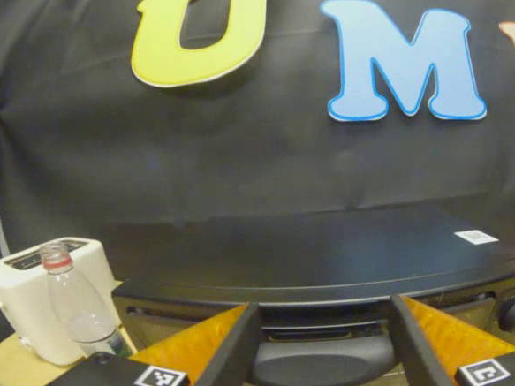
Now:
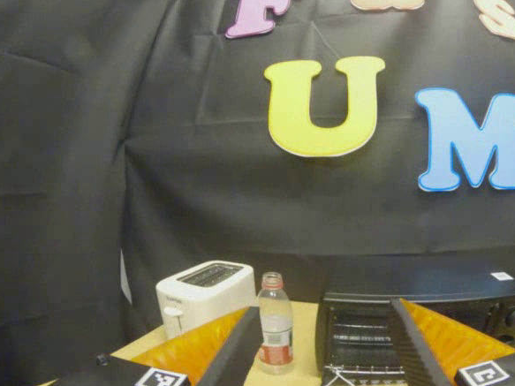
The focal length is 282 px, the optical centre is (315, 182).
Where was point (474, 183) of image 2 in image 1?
[409, 110]
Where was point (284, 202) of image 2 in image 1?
[148, 154]
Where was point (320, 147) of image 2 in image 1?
[188, 72]
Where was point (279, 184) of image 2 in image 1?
[140, 130]
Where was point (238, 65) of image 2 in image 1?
[116, 8]
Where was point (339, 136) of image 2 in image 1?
[213, 56]
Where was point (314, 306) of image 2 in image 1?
hidden
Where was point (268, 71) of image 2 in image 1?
[142, 4]
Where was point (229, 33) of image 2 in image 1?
out of view
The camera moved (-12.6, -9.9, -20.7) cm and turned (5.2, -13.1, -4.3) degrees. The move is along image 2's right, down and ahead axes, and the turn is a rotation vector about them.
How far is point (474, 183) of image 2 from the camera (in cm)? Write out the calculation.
Match in image 1: (409, 110)
Lens distortion: too large to triangulate
Estimated depth ≈ 68.7 cm
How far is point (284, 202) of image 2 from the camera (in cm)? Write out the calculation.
Match in image 1: (148, 154)
Lens distortion: too large to triangulate
Estimated depth ≈ 76.4 cm
